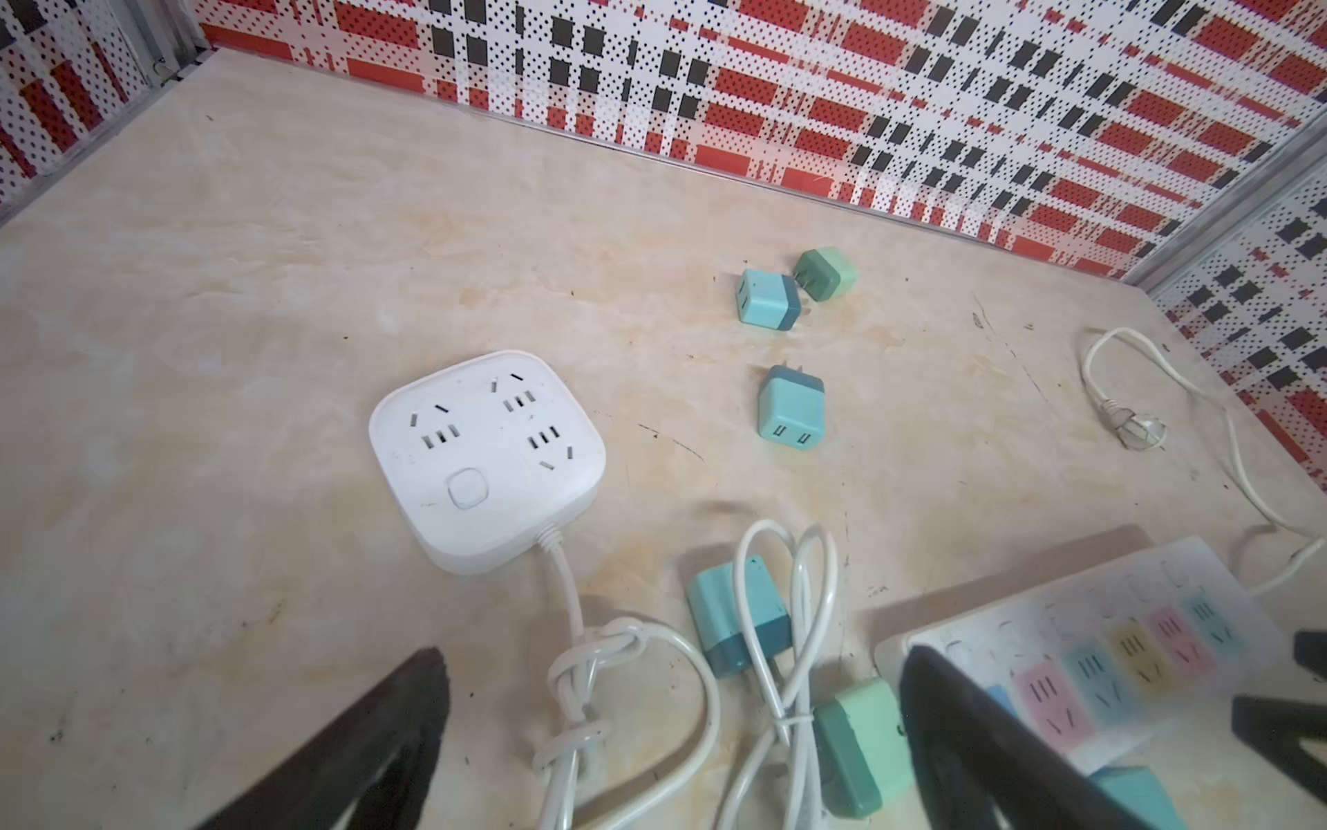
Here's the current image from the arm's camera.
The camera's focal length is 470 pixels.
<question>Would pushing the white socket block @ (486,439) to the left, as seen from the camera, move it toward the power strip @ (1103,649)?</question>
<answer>No</answer>
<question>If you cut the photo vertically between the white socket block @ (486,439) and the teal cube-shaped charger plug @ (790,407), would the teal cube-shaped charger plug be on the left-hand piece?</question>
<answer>No</answer>
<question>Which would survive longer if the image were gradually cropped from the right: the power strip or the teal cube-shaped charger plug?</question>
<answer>The teal cube-shaped charger plug</answer>
